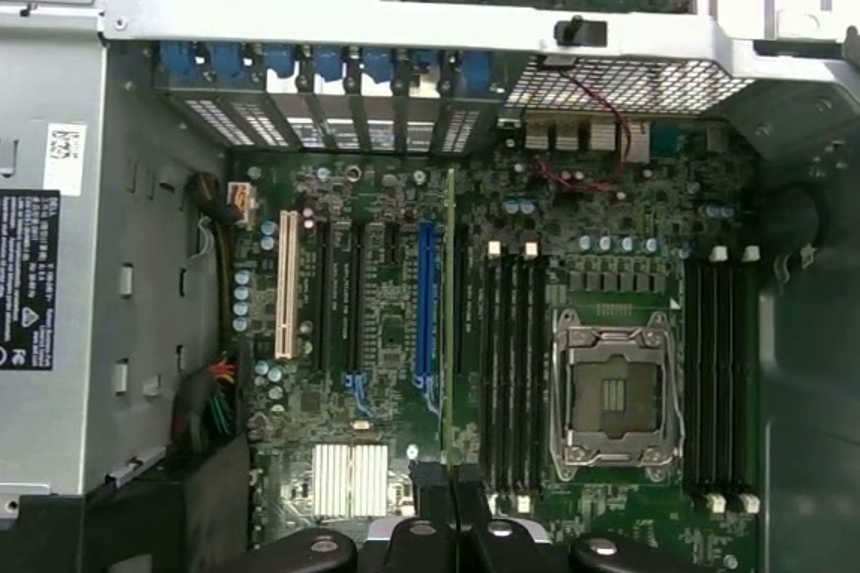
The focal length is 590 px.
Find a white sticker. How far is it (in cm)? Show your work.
Pixel: (65, 138)
Opposite edges: (61, 193), (67, 125)
Apparent size = √((67 − 61)² + (193 − 125)²) = 68 px
True size ≈ 2.5 cm
Depth = focal length × true size ÷ apparent size = 590 × 2.5 ÷ 68 = 21.7 cm
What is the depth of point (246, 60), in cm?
24.8
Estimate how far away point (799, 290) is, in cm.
33.2
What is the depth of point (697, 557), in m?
0.355
